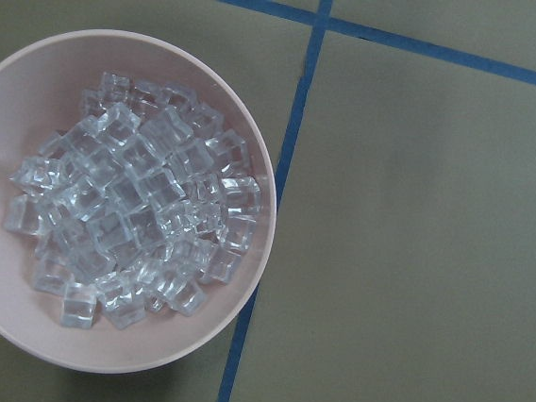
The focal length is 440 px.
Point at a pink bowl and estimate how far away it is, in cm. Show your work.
Location: (26, 98)
Opposite edges: (122, 31), (122, 372)
Span in pixels = 372 − 31 = 341 px
True span ≈ 20.0 cm
Distance = focal length × true span ÷ span in pixels = 440 × 20.0 ÷ 341 = 25.8 cm
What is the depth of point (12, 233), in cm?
30.5
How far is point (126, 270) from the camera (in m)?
0.30
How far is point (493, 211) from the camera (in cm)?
35.1
